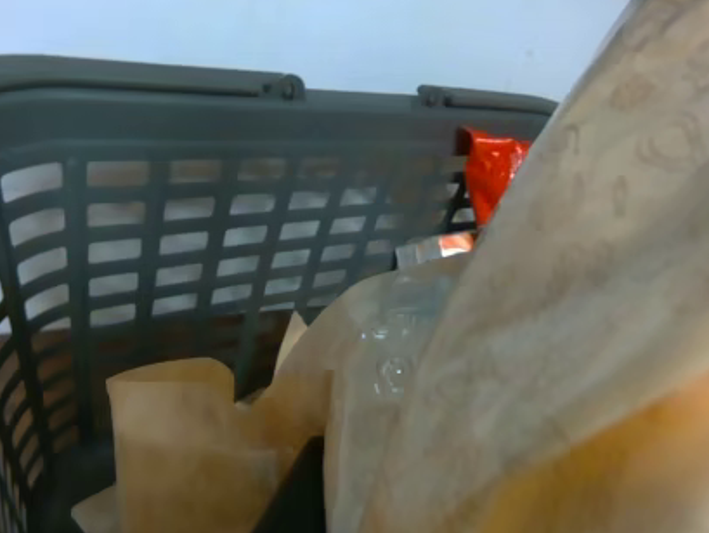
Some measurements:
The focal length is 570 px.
**Question:** What distance separates the point at (151, 37) from the camera (inches)?
**Answer:** 12.7 inches

**Question:** Report the depth value at the point at (18, 306). Report lengths in inches.
**Answer:** 10.1 inches

**Question:** What's the z-distance of the point at (21, 35) from the camera (inches)?
**Answer:** 11.7 inches

**Question:** i need the depth for the point at (553, 47)
Report lengths in inches.
**Answer:** 17.8 inches

**Question:** Out of the point at (169, 216) and the point at (519, 148), which one is the farther away?
**Answer:** the point at (519, 148)

**Question:** Find the distance between the point at (309, 174) and the camera. Report lengths in inches.
**Answer:** 12.5 inches

